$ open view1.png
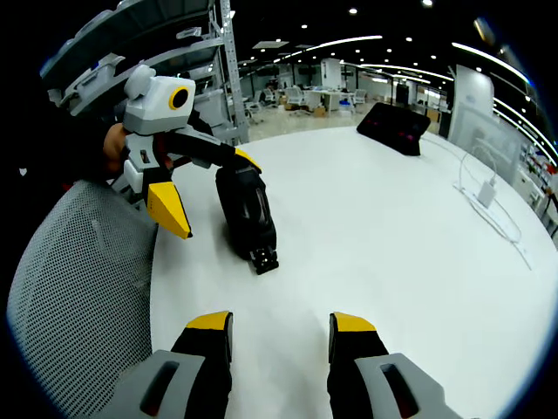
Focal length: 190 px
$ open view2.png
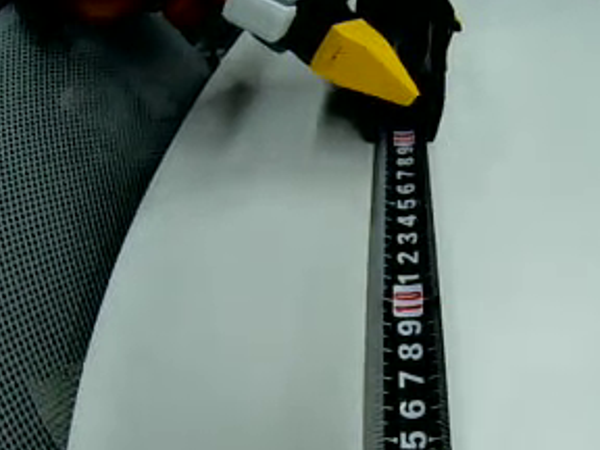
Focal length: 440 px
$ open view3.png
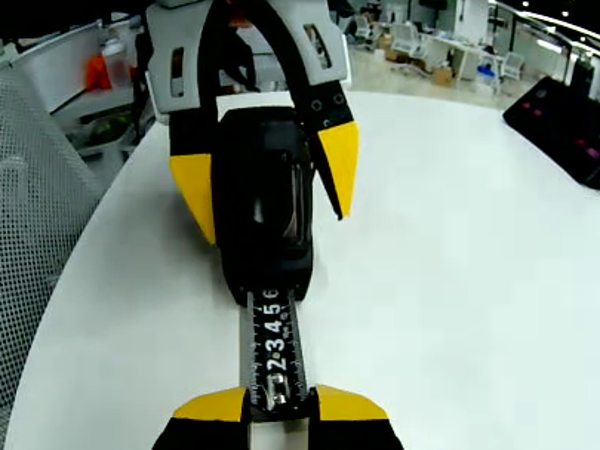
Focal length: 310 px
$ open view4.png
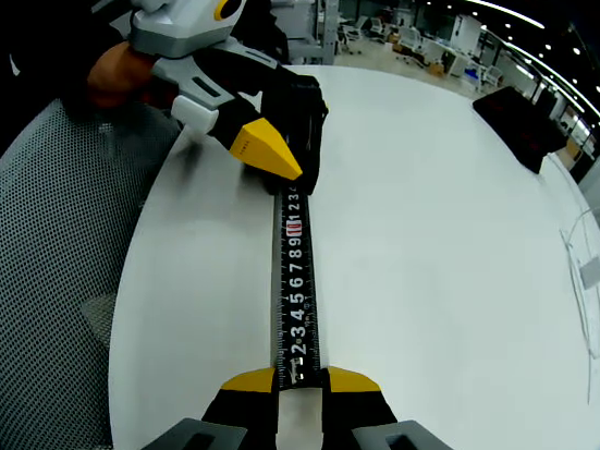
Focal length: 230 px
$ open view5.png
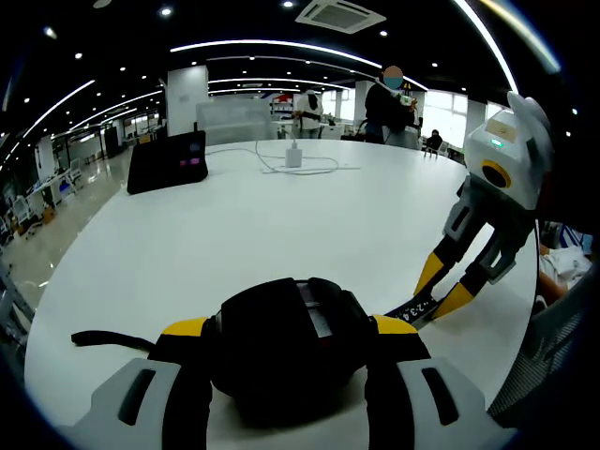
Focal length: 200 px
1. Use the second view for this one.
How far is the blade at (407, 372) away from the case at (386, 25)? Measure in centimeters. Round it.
17 cm.
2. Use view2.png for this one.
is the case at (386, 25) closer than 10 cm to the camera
No.
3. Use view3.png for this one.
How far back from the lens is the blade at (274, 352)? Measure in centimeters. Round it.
13 cm.
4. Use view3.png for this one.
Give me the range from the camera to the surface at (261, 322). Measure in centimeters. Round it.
14 cm.
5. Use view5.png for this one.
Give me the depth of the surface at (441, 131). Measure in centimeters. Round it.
401 cm.
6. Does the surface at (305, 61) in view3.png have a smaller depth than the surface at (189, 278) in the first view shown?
Yes.
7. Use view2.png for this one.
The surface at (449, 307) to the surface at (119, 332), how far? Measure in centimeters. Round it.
15 cm.
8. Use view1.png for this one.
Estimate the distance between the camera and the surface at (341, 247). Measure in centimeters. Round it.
20 cm.
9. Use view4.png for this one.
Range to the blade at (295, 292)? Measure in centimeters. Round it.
12 cm.
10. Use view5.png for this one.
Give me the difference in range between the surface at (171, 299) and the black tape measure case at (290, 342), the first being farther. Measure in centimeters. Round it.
10 cm.
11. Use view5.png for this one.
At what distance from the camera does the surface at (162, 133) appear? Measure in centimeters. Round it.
379 cm.
